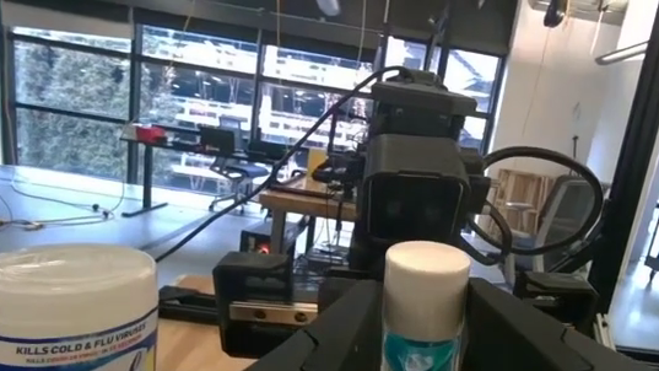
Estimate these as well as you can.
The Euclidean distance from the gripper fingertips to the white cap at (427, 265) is 13 mm.
